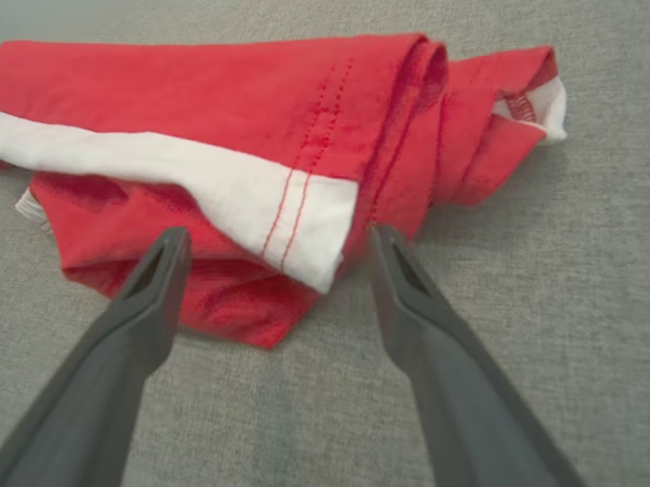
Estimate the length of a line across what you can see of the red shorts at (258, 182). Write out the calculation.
Real size ≈ 10.0 cm
Edges: (256, 43), (262, 347)
Size in the image = √((262 − 256)² + (347 − 43)²) = 304 px
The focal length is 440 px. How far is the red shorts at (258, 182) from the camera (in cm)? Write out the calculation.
Distance from the camera = focal length × real size ÷ size in the image = 440 × 10.0 ÷ 304 = 14.5 cm
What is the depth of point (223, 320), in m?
0.136
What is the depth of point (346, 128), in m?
0.116
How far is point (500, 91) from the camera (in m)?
0.124
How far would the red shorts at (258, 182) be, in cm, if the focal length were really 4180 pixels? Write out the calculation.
Distance from the camera = focal length × real size ÷ size in the image = 4180 × 10.0 ÷ 304 = 137.5 cm
